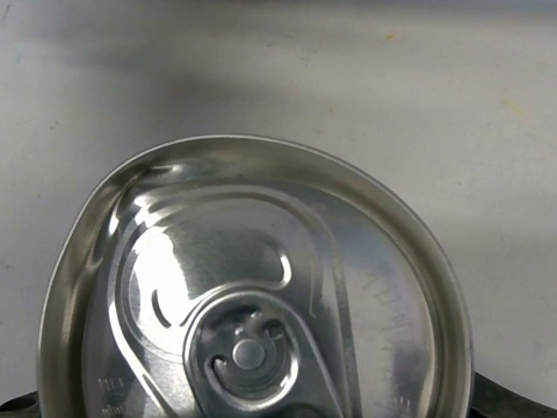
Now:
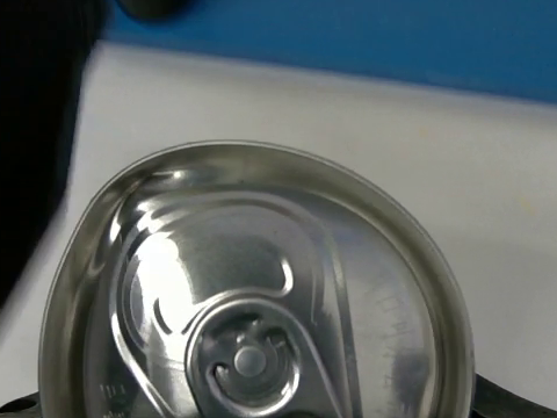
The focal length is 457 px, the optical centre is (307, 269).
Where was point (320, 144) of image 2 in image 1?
[278, 52]
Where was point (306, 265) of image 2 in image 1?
moved
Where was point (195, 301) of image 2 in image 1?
moved
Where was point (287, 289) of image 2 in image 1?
moved
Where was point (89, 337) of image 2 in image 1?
moved
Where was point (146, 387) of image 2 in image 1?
moved
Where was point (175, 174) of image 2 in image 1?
moved
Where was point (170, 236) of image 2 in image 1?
moved
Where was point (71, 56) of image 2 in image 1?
moved
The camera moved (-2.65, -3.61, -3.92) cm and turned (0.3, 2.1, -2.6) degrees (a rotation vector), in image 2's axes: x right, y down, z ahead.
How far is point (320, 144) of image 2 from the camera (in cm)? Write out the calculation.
Match in image 1: (278, 52)
Lens distortion: small
With the camera's turn undone = (278, 52) rotated by (-0.3, -2.1, 2.6) degrees = (271, 53)
Disparity in y = 53 - 144 = -91 px
Pixels from centre = 53 - 269 = -216 px
Depth = (focal length * move down - pixels from centre * move ahead) / disparity = (457 * (-3.61) - (-216) * (-3.92)) / (-91) = (-1649.77 - 846.72) / (-91) = -2496.49 / (-91) = 27.4 cm
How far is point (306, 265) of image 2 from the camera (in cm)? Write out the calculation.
Match in image 1: it moved, so can't triangulate
Estimated depth ≈ 8.0 cm
